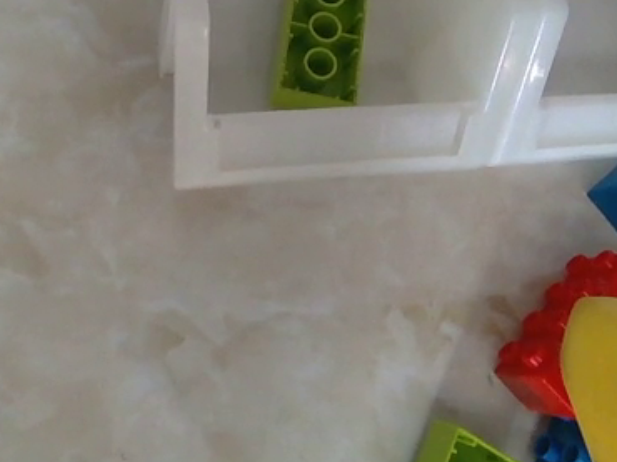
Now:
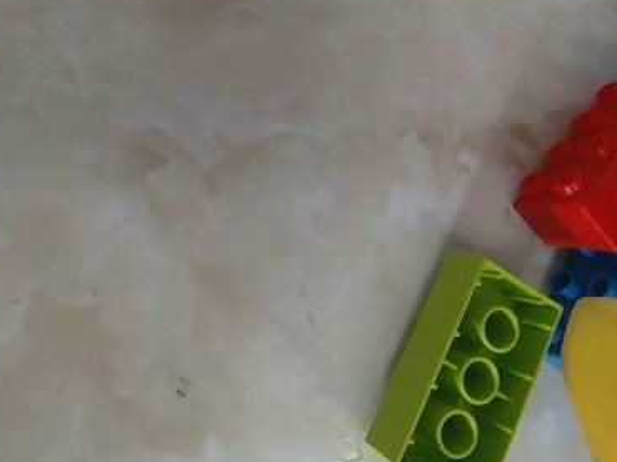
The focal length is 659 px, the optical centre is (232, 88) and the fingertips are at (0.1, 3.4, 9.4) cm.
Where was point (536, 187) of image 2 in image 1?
[511, 356]
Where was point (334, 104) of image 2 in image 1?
[326, 284]
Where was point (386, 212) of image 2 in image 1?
[375, 381]
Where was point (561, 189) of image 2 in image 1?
[527, 360]
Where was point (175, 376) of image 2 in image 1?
out of view
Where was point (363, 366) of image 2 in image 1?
out of view
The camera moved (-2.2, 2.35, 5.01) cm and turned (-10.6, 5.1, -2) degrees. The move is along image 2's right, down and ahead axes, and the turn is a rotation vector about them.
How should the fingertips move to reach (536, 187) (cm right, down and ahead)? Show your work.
In image 1: (511, 356)
Lens distortion: small
Without the rotation = (511, 356) rotated by (10.6, -5.1, 2) degrees = (424, 224)
Disparity in x = 424 - 536 = -112 px
Pixels from centre = 424 - 232 = 192 px
Depth = (focal length · move right - pixels from centre · move ahead) / disparity = (659 · (-2.2) - 192 · 5.01) / (-112) = (-1449.8 - 961.92) / (-112) = -2411.72 / (-112) = 21.5 cm
Right of the camera = (x - centre x) · depth / focal length = (536 - 232) · 21.5 / 659 = 9.9 cm
Down from the camera = (y - centre y) · depth / focal length = (187 - 88) · 21.5 / 659 = 3.2 cm
From the fingertips = (right, down, depth) - fingertips = (9.9, 3.2, 21.5) - (0.1, 3.4, 9.4) = (9.8, -0.2, 12.1) cm
Would the fingertips close on that exact spot? no
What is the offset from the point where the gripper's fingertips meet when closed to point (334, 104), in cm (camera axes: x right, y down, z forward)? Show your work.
In image 1: (326, 284)
Lens distortion: small
Without the rotation = (326, 284) rotated by (10.6, -5.1, 2) degrees = (260, 158)
Disparity in x = 260 - 334 = -74 px
Pixels from centre = 260 - 232 = 28 px
Depth = (focal length · move right - pixels from centre · move ahead) / disparity = (659 · (-2.2) - 28 · 5.01) / (-74) = (-1449.8 - 140.28) / (-74) = -1590.08 / (-74) = 21.5 cm
Right of the camera = (x - centre x) · depth / focal length = (334 - 232) · 21.5 / 659 = 3.3 cm
Down from the camera = (y - centre y) · depth / focal length = (104 - 88) · 21.5 / 659 = 0.5 cm
From the fingertips = (right, down, depth) - fingertips = (3.3, 0.5, 21.5) - (0.1, 3.4, 9.4) = (3.2, -2.9, 12.1) cm
Would the fingertips close on that exact spot? no
